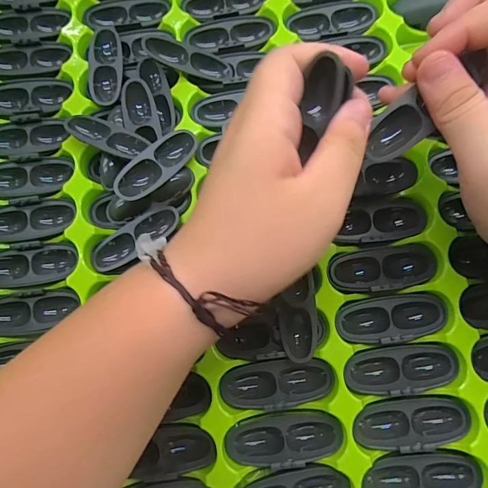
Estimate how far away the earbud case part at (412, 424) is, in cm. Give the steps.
Edges: (353, 428), (470, 419)
Real size: about 7.0 cm
Size in pixels = sqrt((470 - 353)^2 + (428 - 419)^2) = 117 px
Focal length: about 380 px
Depth = focal length * real size / size in pixels = 380 * 7.0 / 117 = 22.7 cm
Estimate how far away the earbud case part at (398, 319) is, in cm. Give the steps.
Edges: (336, 326), (447, 312)
Real size: about 7.0 cm
Size in pixels = sqrt((447 - 336)^2 + (326 - 312)^2) = 112 px
Depth = focal length * real size / size in pixels = 380 * 7.0 / 112 = 23.8 cm
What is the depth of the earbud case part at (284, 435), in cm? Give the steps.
Edges: (224, 445), (343, 431)
Real size: about 7.2 cm
Size in pixels = sqrt((343 - 224)^2 + (445 - 431)^2) = 120 px
Depth = focal length * real size / size in pixels = 380 * 7.2 / 120 = 22.8 cm
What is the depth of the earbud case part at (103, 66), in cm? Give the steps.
Edges: (105, 27), (105, 107)
Real size: about 5.7 cm
Size in pixels = 107 - 27 = 80 px
Depth = focal length * real size / size in pixels = 380 * 5.7 / 80 = 27.1 cm
